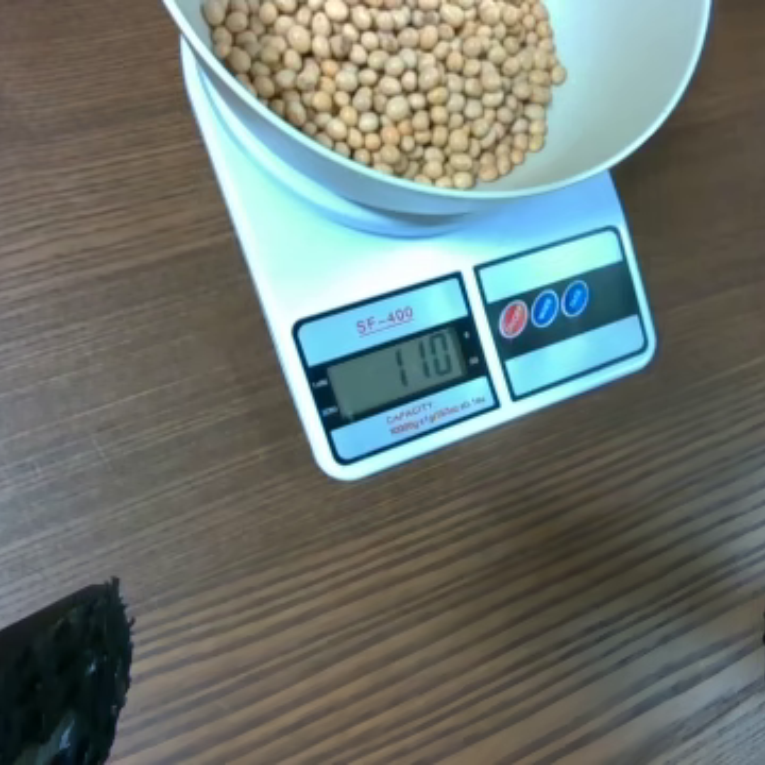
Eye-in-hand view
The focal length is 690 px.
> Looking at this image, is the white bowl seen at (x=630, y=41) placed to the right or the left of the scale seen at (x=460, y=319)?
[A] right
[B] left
[A]
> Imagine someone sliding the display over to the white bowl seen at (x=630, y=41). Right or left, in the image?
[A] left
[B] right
[B]
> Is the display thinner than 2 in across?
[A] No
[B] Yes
[B]
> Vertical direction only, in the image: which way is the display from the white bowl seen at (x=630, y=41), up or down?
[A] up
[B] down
[B]
